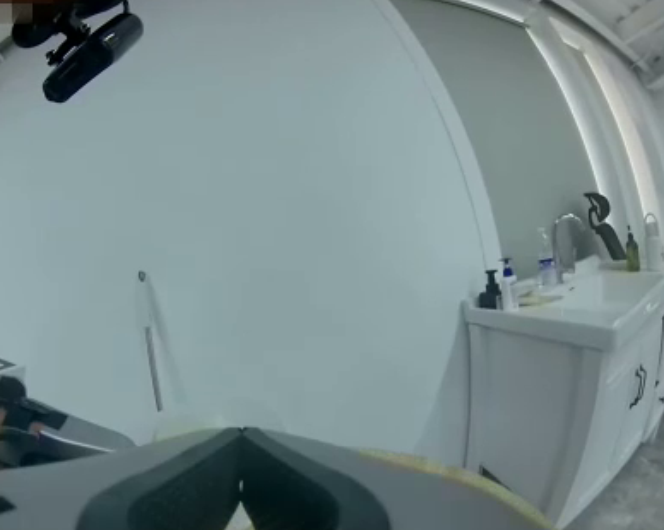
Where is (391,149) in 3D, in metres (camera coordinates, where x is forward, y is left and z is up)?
(0.868, -0.205, 0.377)

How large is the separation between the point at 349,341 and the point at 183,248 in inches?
22.64

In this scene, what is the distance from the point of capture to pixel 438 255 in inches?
34.66

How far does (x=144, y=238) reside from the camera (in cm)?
65.2

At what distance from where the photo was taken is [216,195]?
71.8 cm

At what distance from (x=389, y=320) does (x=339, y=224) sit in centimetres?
32.9

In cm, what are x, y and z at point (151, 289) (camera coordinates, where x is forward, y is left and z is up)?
(64.5, 53.1, -6.4)

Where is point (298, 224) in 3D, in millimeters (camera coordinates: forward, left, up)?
(772, 95, 120)

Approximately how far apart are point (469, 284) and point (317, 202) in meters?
0.583

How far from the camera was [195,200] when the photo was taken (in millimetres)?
702

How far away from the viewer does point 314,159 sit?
0.800 m

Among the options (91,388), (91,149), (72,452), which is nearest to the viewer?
(72,452)

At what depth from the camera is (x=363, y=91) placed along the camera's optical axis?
86.8 centimetres

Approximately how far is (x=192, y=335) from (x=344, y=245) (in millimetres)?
533

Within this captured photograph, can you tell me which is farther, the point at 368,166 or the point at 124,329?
the point at 368,166

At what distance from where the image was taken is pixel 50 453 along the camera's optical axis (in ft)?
0.268

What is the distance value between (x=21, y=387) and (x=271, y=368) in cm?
66.8

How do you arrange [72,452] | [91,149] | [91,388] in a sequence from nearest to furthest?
[72,452]
[91,388]
[91,149]

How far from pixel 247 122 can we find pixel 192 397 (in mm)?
894

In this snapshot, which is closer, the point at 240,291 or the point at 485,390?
the point at 240,291

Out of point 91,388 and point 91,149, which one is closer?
point 91,388

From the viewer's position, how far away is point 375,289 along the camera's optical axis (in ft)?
2.677

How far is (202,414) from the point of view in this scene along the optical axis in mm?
651
